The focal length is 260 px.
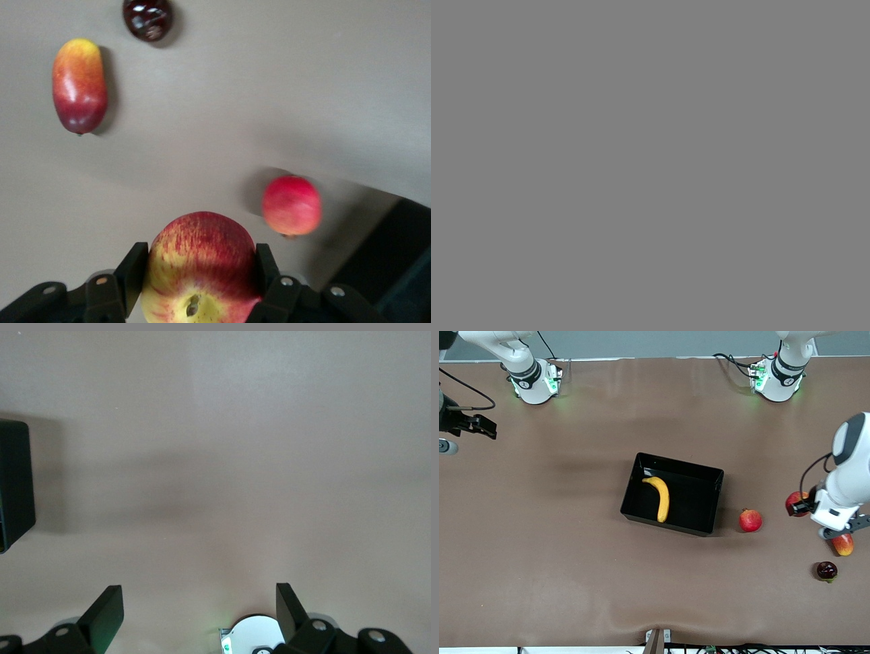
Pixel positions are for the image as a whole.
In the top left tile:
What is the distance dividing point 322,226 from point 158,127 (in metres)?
0.28

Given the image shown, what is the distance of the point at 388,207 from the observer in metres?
0.38

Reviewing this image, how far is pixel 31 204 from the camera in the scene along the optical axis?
1.402 ft

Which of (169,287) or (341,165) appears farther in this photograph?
(341,165)

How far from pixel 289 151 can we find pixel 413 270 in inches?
7.78

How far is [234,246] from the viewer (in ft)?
0.46

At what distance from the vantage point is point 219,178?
1.271ft

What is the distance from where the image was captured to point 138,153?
15.33 inches

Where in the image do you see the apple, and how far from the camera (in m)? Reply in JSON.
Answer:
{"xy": [199, 268], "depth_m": 0.130}

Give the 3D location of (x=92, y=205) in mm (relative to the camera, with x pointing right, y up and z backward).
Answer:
(-201, -66, -418)

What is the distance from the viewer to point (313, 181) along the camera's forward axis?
14.83 inches

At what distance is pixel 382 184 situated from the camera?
36.9 centimetres

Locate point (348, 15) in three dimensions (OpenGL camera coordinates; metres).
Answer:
(0.164, 0.187, -0.323)

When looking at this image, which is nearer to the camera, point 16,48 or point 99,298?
point 99,298

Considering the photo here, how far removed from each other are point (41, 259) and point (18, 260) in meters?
0.04

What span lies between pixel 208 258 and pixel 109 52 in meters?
0.34

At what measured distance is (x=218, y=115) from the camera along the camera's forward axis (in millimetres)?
365

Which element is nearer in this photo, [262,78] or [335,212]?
[262,78]
